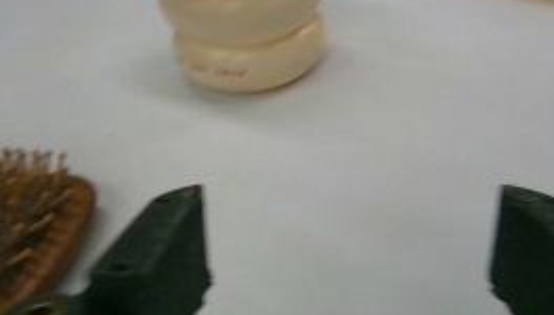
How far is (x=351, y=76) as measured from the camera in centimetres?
30.3

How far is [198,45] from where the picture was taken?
11.04 inches

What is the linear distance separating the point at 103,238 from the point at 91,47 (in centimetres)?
21.0

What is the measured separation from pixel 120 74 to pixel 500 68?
261 mm

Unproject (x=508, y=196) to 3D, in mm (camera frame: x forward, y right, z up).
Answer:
(90, 48, -8)

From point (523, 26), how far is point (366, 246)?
0.786 ft

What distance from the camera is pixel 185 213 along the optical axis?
0.288 feet

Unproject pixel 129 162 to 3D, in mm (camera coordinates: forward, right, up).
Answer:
(259, -82, -3)

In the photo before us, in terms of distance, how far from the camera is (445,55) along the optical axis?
1.018 feet

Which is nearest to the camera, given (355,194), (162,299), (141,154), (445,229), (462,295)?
(162,299)

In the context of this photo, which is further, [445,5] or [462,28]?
[445,5]

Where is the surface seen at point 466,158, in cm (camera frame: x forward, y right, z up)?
(23.2, 9.9, -0.1)

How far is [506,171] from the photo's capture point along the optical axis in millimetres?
221

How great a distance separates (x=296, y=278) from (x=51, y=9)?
383mm

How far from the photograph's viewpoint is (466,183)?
218 millimetres

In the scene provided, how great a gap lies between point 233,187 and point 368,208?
0.069 m

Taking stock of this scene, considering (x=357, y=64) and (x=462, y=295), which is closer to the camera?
(x=462, y=295)

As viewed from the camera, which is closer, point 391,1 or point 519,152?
point 519,152

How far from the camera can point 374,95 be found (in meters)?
0.283

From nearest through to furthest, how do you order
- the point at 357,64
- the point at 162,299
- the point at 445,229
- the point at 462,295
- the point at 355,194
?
1. the point at 162,299
2. the point at 462,295
3. the point at 445,229
4. the point at 355,194
5. the point at 357,64

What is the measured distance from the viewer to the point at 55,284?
0.199 m

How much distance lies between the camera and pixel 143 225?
0.084 metres

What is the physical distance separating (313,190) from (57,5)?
35.4 centimetres
